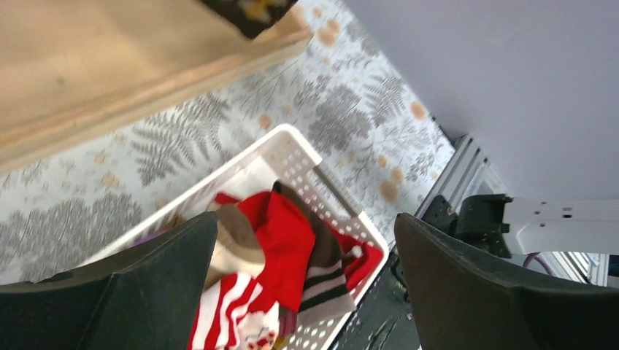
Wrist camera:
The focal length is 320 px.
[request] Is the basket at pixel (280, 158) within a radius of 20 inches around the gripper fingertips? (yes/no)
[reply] Yes.
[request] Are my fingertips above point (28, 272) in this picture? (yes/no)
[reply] Yes.
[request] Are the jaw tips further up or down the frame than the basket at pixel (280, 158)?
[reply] Down.
